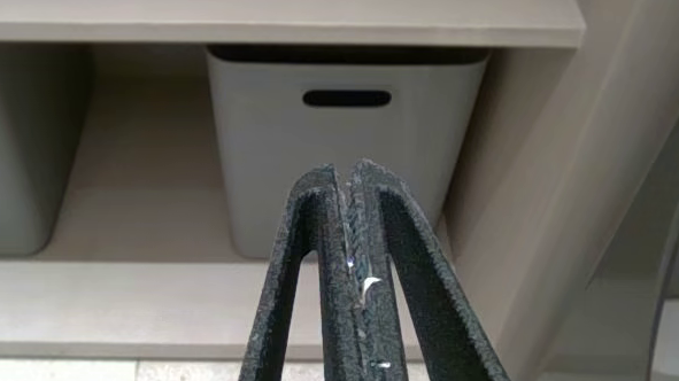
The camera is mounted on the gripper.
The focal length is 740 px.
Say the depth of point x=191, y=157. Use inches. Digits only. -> 38.1
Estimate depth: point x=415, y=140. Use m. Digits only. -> 0.725
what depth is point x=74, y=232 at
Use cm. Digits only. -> 87.4
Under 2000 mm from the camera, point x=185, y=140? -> Yes
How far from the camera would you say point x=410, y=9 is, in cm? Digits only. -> 52.3
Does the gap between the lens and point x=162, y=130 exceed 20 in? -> Yes
